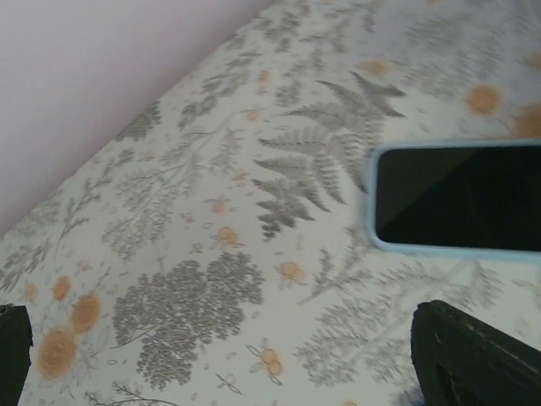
To get rid of the part of the pale blue case at pixel column 518, row 255 with a single half-width crop, which side should I cut away, right or left?

right

Answer false or true: in the wrist camera view, the gripper is to the left of the phone.

true

